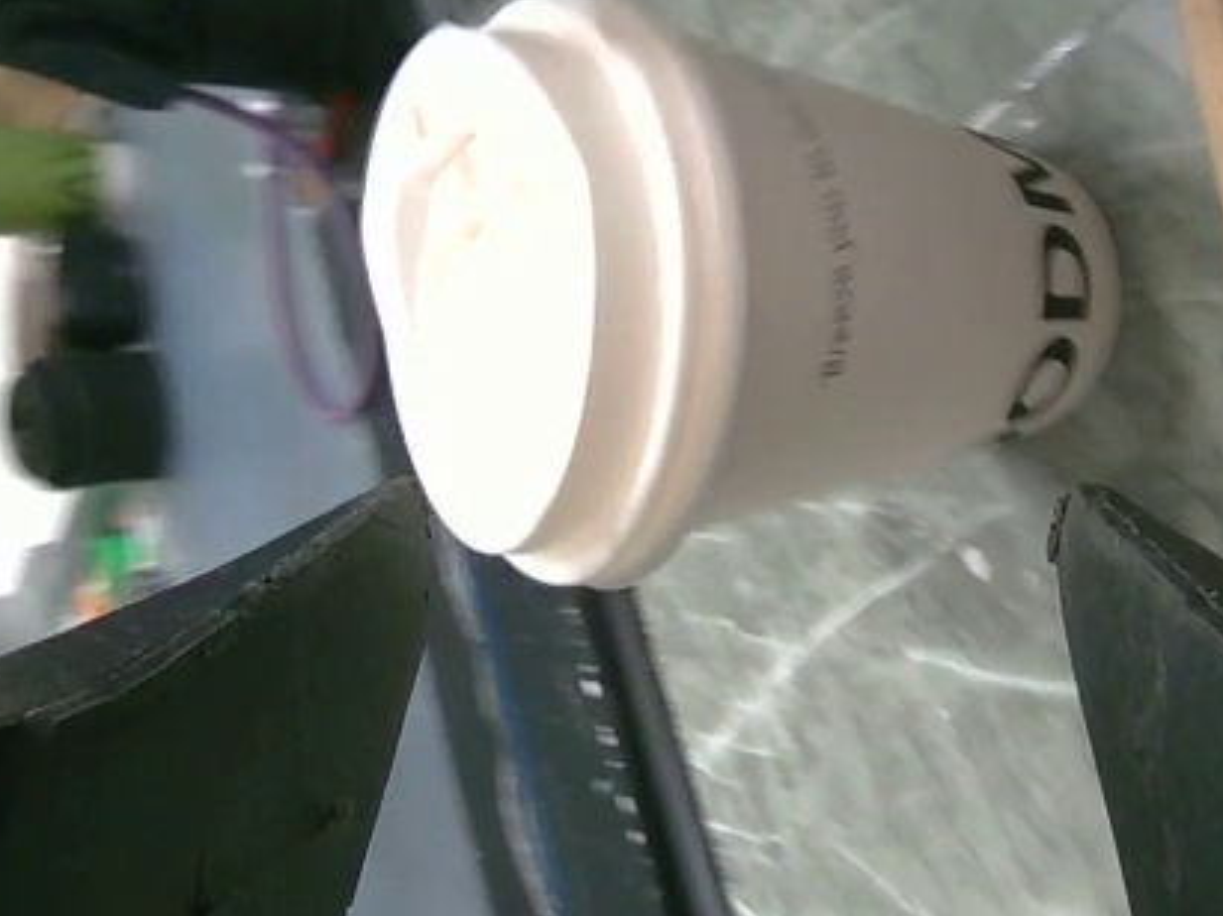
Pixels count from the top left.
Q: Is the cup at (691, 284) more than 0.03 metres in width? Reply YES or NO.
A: YES
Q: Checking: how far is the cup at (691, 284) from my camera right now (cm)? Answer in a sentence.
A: The range from the camera to the cup at (691, 284) is 14.8 centimetres.
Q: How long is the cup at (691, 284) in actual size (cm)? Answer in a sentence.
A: Based on the photo, the length of the cup at (691, 284) is estimated at 11.1 centimetres.
